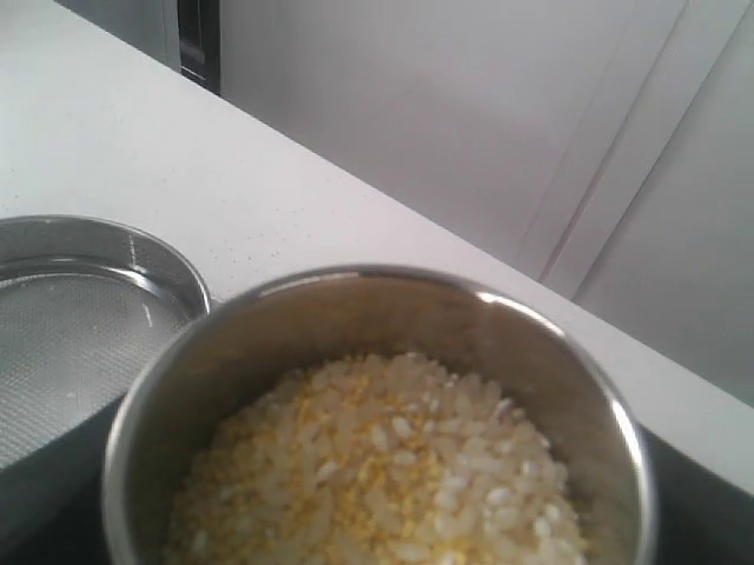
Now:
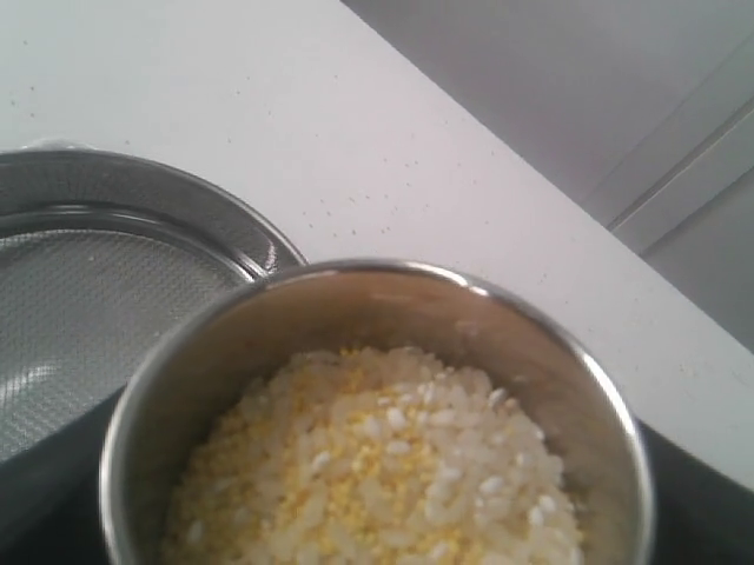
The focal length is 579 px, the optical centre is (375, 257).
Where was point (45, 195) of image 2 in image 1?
[20, 252]
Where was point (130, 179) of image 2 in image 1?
[75, 234]
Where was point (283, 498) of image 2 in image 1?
on the gripper
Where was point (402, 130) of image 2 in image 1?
[293, 197]
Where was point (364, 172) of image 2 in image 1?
[260, 227]
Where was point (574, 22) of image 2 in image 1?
[466, 118]
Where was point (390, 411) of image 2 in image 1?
moved
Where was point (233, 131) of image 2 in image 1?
[161, 209]
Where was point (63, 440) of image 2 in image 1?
on the gripper
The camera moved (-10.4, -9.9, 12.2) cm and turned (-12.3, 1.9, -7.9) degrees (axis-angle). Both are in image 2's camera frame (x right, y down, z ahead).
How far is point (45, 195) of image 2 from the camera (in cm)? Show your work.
Same point in image 1: (20, 252)
Lens distortion: small
Without the rotation = (20, 252) rotated by (12.3, -1.9, 7.9) degrees = (-7, 71)
Parallax in y = 71 - 195 = -124 px
Pixels from centre = 71 - 257 = -186 px
Depth = (focal length * move down - pixels from centre * move ahead) / parallax = (579 * (-9.9) - (-186) * 12.2) / (-124) = (-5732.1 - (-2269.2)) / (-124) = -3462.9 / (-124) = 27.9 cm
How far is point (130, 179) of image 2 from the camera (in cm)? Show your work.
Same point in image 1: (75, 234)
Lens distortion: small
Without the rotation = (75, 234) rotated by (12.3, -1.9, 7.9) degrees = (53, 60)
Parallax in y = 60 - 179 = -119 px
Pixels from centre = 60 - 257 = -197 px
Depth = (focal length * move down - pixels from centre * move ahead) / parallax = (579 * (-9.9) - (-197) * 12.2) / (-119) = (-5732.1 - (-2403.4)) / (-119) = -3328.7 / (-119) = 28.0 cm
